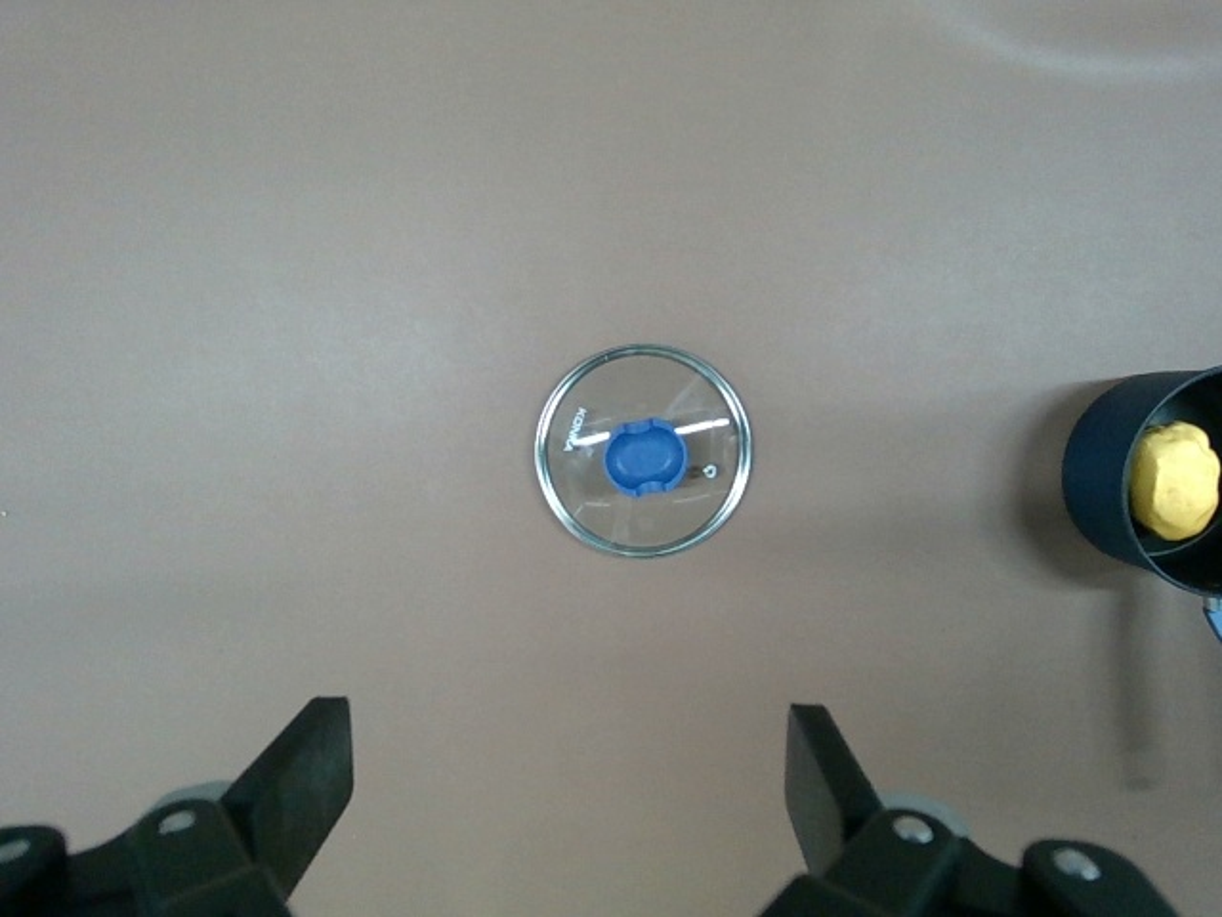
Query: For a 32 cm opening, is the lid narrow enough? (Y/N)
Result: Y
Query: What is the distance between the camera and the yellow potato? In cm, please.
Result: 55.7 cm
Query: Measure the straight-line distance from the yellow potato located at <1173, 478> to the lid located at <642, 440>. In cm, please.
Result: 40.5 cm
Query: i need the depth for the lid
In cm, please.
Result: 55.0 cm
